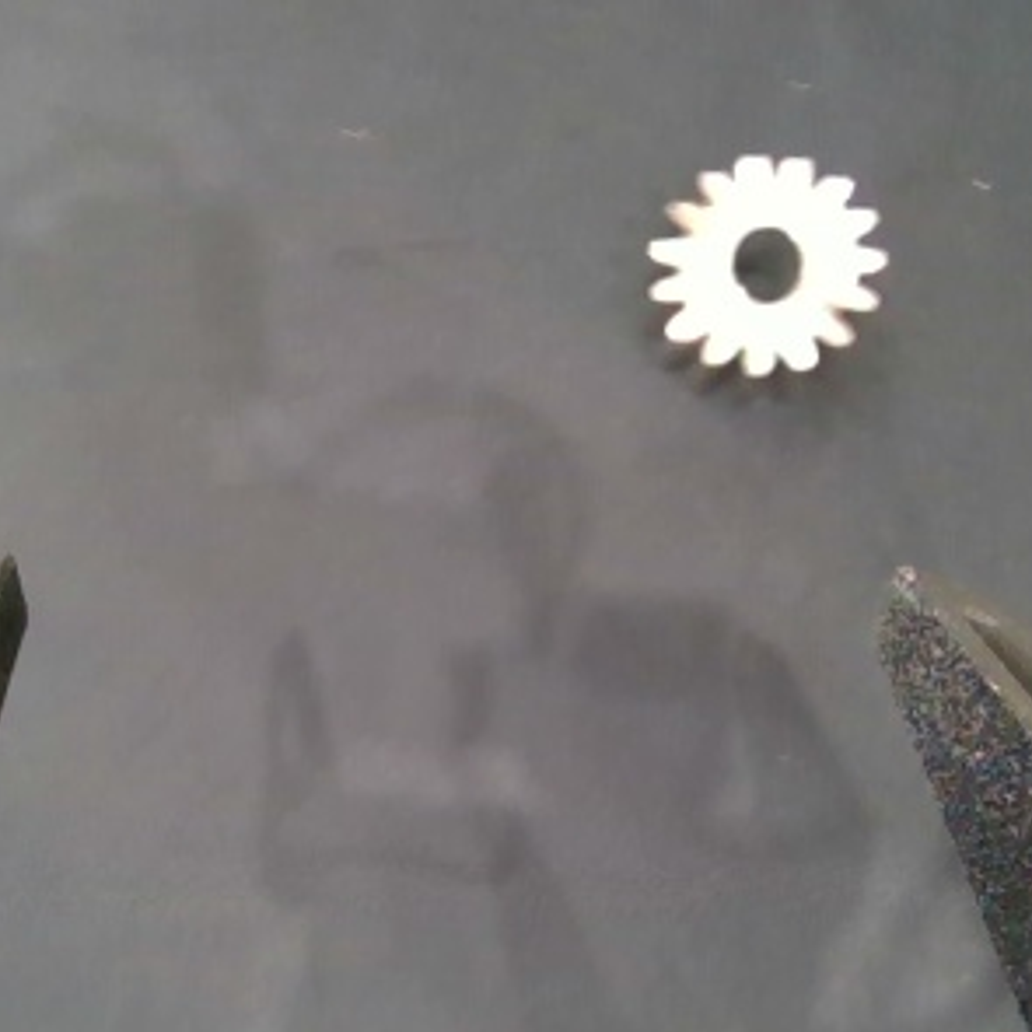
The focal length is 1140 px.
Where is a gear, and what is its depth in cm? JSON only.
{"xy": [771, 222], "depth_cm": 21.6}
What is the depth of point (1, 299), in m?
0.260
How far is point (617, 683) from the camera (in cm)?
24.6
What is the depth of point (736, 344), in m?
0.217
